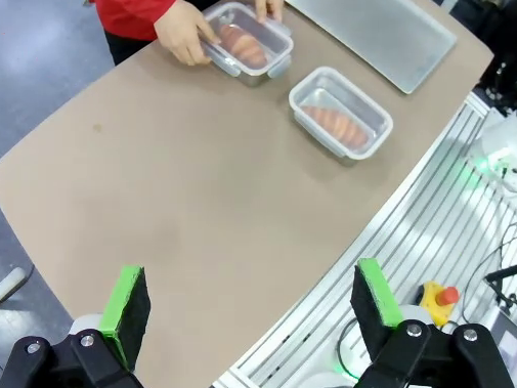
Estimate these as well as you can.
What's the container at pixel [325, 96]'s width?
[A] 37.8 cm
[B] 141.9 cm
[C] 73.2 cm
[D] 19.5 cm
D

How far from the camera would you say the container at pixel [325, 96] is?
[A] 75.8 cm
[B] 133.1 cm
A

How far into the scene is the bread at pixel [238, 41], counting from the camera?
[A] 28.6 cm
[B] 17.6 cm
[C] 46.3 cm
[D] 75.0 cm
D

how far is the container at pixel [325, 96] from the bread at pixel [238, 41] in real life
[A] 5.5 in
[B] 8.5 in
B

